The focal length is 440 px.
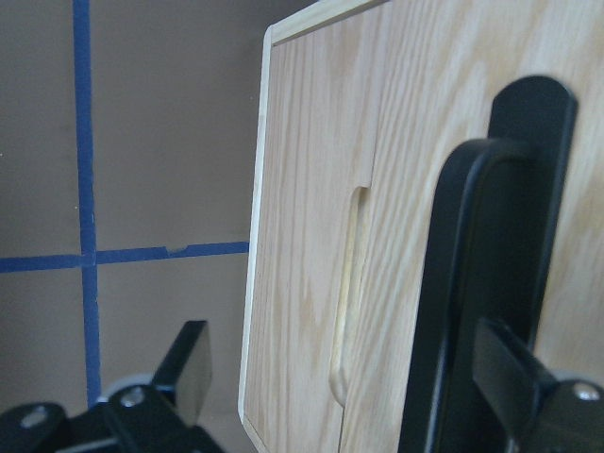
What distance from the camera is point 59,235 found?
30.5 centimetres

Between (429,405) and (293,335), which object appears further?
(293,335)

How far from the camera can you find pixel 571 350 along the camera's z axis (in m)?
0.140

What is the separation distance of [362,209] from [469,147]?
97 mm

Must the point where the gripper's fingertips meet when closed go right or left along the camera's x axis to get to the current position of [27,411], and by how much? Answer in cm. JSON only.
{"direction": "left", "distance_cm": 7.1}

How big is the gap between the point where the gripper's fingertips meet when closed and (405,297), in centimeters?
5.2

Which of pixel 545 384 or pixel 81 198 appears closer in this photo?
pixel 545 384

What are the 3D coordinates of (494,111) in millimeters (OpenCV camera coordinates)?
(67, -41, 159)

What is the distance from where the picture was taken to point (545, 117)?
143mm

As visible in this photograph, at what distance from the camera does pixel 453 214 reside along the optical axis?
13.5 centimetres

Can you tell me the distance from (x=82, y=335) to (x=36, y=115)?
0.158 meters

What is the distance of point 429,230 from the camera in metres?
0.145

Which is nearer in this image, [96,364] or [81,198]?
[81,198]

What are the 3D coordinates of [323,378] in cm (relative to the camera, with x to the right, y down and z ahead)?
(0.8, 9.2, 26.3)

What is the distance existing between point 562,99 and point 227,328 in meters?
0.311

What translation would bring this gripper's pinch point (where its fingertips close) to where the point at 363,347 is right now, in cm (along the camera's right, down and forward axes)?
(1.6, 2.4, 6.7)

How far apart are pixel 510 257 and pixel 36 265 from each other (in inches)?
11.73

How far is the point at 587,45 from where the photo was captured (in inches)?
5.28

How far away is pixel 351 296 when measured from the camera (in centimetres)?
24.1

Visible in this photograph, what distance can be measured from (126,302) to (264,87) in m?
0.196

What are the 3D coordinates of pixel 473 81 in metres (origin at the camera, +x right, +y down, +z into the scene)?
(0.063, -0.055, 0.169)

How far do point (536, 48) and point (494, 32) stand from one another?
0.020 m

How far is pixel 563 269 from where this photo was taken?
14.1cm

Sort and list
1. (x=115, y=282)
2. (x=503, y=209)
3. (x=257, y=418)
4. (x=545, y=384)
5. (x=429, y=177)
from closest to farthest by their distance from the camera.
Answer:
(x=545, y=384), (x=503, y=209), (x=429, y=177), (x=115, y=282), (x=257, y=418)

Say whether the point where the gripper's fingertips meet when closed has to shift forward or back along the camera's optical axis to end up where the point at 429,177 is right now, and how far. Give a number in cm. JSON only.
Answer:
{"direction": "forward", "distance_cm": 2.8}

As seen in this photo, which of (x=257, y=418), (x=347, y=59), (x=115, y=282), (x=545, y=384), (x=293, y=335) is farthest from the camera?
(x=257, y=418)

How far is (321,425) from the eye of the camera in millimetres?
265
